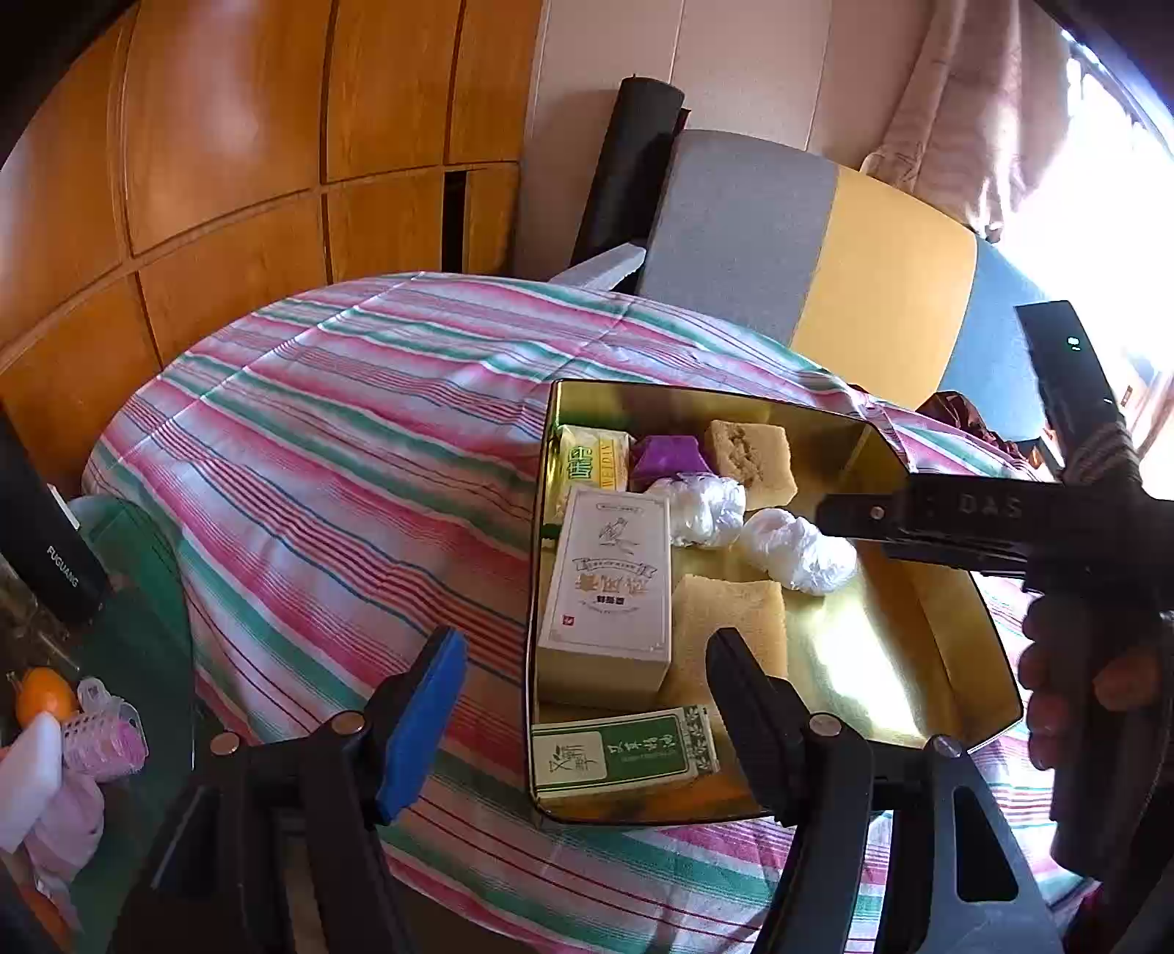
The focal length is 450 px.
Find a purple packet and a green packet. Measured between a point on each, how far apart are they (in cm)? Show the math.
Purple packet: at (668, 459), depth: about 28.5 cm
Green packet: at (624, 753), depth: about 15.3 cm
Offset across the image: about 13.1 cm
Depth offset = 28.5 - 15.3 = 13.2 cm
Straight-line distance = sqrt(offset across the image^2 + depth offset^2) = sqrt(13.1^2 + 13.2^2) = 18.6 cm
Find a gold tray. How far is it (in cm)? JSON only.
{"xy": [881, 646], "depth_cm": 23.4}
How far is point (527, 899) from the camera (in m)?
0.133
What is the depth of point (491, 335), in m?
0.460
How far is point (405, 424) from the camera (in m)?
0.334
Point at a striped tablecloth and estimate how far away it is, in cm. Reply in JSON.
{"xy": [331, 441], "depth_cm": 31.0}
